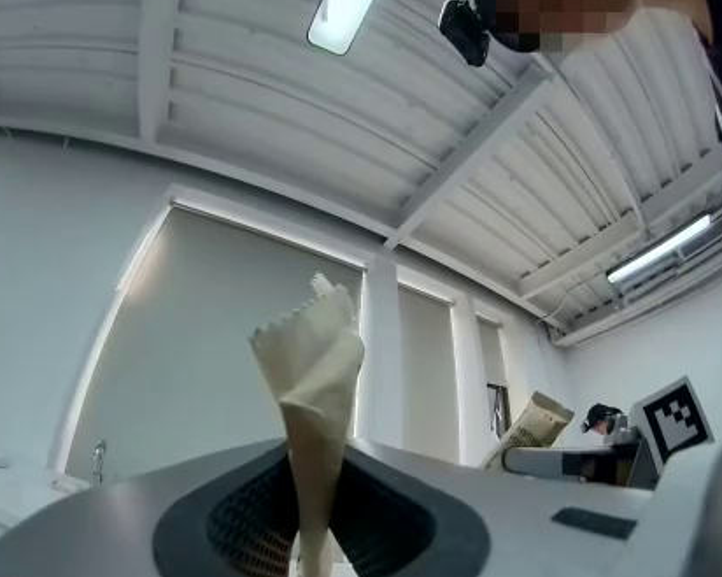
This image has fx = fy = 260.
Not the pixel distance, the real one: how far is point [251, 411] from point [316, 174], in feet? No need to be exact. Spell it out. six feet
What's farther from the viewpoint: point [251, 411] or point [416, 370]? point [416, 370]
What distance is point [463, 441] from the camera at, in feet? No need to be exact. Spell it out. seven feet
